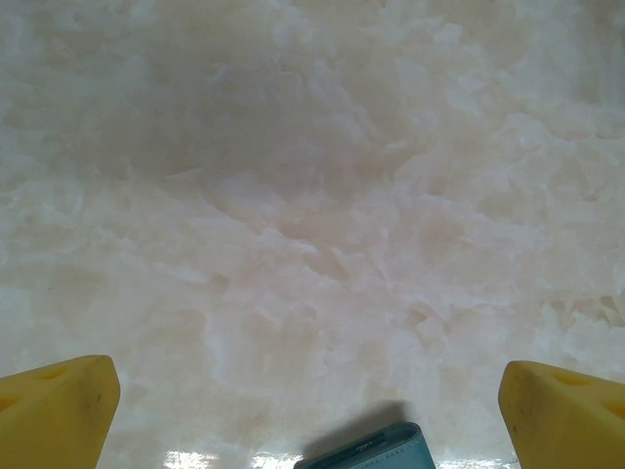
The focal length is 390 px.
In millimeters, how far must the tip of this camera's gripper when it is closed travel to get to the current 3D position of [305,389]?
143

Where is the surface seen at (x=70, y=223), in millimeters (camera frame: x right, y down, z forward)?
(-133, -8, 216)

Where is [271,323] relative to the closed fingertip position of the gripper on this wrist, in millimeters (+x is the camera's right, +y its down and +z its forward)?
(-21, 16, 132)

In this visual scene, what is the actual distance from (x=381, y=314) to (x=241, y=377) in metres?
0.091

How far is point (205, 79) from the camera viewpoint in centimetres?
23.0

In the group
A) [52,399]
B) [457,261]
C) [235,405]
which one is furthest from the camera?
[457,261]

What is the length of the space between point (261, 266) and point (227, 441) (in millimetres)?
102

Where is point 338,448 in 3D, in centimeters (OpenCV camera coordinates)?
(1.9, 12.4, 22.4)

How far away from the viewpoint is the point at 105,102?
222mm

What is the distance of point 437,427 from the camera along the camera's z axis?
0.768 feet

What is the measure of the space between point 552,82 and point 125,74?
276 mm

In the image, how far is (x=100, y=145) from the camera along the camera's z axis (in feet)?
0.722

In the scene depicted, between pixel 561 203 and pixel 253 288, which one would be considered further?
pixel 561 203

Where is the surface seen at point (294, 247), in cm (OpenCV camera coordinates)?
(-0.7, 0.6, 23.0)

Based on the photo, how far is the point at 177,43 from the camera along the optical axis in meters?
0.230

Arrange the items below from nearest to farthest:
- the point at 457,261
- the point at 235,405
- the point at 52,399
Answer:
the point at 52,399 → the point at 235,405 → the point at 457,261

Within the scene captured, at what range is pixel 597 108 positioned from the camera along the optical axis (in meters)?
0.261

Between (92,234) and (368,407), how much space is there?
19.0 cm

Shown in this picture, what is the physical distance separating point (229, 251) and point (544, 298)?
204 mm

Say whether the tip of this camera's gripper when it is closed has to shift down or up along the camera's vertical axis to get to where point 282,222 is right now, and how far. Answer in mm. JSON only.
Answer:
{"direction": "up", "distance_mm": 44}

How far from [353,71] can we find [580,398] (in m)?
0.218

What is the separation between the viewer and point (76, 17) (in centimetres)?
22.3

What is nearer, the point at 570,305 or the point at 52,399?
the point at 52,399

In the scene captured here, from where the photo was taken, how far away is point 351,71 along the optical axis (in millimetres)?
241

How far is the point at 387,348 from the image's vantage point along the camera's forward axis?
0.765 feet

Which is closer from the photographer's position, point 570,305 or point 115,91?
point 115,91

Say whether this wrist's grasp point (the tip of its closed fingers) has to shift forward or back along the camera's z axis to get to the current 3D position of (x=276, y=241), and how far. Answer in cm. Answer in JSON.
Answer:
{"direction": "forward", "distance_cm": 13.5}
